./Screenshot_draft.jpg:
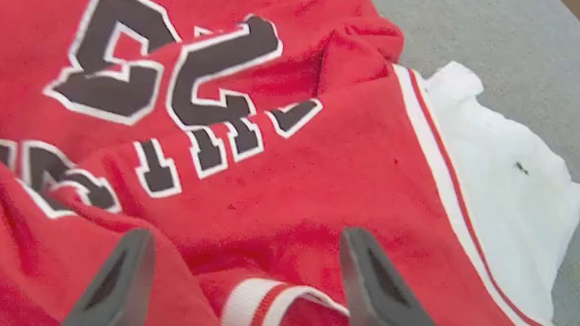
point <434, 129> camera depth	237 millimetres
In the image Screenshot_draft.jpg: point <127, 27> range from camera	196 millimetres
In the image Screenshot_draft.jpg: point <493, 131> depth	280 millimetres
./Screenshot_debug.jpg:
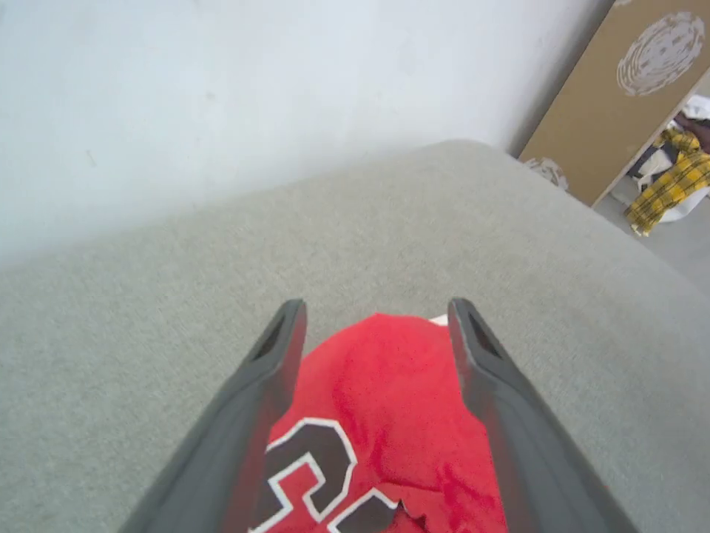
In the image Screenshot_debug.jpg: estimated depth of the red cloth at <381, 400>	183 millimetres
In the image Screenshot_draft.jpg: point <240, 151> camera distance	172 millimetres
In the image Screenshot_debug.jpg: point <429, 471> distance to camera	168 millimetres
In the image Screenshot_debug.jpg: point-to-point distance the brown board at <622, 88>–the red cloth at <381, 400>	933 millimetres
